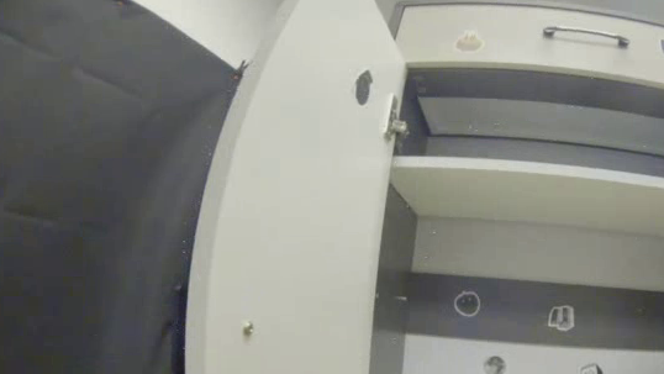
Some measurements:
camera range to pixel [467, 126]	27.2 in
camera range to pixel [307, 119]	11.7 in
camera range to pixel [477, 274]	25.1 in
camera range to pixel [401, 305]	24.6 in
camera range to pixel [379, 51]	16.9 in
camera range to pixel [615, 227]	21.4 in
